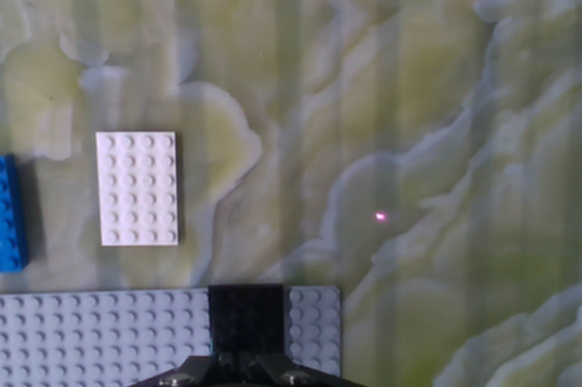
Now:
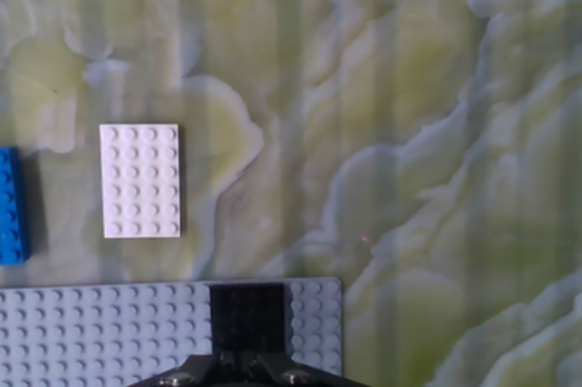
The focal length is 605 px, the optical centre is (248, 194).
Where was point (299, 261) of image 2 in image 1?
[298, 268]
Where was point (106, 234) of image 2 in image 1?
[104, 242]
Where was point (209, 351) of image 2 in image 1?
[207, 353]
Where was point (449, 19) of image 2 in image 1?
[455, 24]
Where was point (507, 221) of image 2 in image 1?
[511, 230]
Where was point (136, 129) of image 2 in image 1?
[132, 137]
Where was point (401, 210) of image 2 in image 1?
[402, 219]
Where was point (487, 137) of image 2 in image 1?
[492, 145]
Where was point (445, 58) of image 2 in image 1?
[450, 64]
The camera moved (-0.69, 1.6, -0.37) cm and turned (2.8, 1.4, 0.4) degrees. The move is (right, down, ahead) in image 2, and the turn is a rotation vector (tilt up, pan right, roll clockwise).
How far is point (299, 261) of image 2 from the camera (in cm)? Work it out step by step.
Same point in image 1: (298, 268)
Lens distortion: small
With the camera's turn undone = (298, 268) rotated by (-2.8, -1.4, -0.4) degrees = (284, 298)
Shift in y = 298 − 261 = 37 px
Pixels from centre = 298 − 194 = 104 px
Depth = (focal length × move down − pixels from centre × move ahead) ÷ shift = (605 × 1.6 − 104 × (-0.37)) ÷ 37 = (968 − (-38.48)) ÷ 37 = 1006.48 ÷ 37 = 27.2 cm
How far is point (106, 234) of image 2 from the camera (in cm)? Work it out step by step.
Same point in image 1: (104, 242)
Lens distortion: small
With the camera's turn undone = (104, 242) rotated by (-2.8, -1.4, -0.4) degrees = (88, 273)
Shift in y = 273 − 234 = 39 px
Pixels from centre = 273 − 194 = 79 px
Depth = (focal length × move down − pixels from centre × move ahead) ÷ shift = (605 × 1.6 − 79 × (-0.37)) ÷ 39 = (968 − (-29.23)) ÷ 39 = 997.23 ÷ 39 = 25.6 cm
